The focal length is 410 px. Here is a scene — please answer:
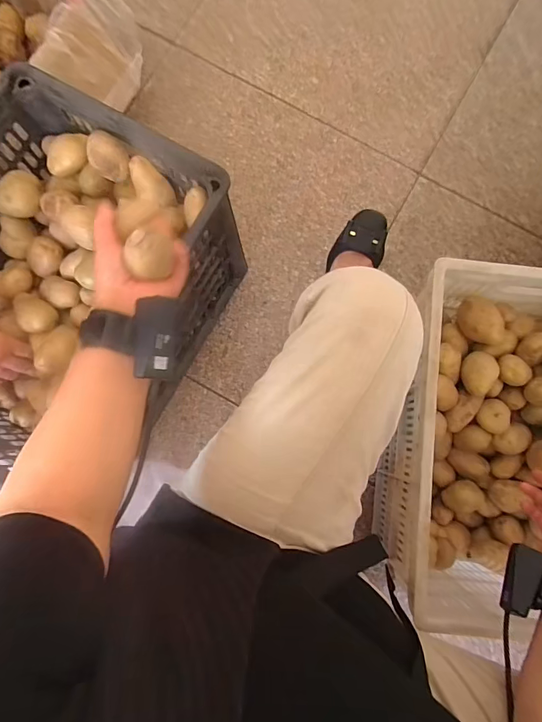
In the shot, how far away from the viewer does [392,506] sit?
0.620 m

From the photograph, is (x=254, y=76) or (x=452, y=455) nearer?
(x=452, y=455)

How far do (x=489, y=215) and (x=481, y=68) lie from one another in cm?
34.1

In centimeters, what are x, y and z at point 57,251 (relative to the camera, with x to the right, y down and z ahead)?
(-32.9, -16.7, 65.3)

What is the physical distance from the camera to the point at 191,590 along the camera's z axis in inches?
14.83

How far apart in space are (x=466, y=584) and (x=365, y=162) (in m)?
0.814

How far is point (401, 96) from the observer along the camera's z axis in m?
0.896

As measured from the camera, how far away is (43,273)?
66.0 centimetres

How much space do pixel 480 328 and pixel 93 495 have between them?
0.533m

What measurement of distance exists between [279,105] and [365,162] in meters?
0.221

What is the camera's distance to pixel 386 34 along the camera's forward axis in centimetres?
92.1

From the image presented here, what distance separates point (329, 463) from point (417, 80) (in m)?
0.928

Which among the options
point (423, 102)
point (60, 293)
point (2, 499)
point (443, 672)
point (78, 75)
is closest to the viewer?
point (2, 499)

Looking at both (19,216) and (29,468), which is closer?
(29,468)

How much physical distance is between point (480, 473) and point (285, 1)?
3.519 feet

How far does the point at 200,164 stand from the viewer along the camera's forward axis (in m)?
0.562

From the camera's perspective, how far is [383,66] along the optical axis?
2.970 feet

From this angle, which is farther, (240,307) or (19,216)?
(240,307)

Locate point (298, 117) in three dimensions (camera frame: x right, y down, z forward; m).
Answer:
(0.060, -0.513, 0.888)

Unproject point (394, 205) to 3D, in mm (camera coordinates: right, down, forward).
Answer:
(258, -320, 852)

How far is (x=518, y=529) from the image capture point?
649 mm

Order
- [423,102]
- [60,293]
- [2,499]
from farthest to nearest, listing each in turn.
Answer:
[423,102]
[60,293]
[2,499]

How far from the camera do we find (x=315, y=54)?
0.917 meters
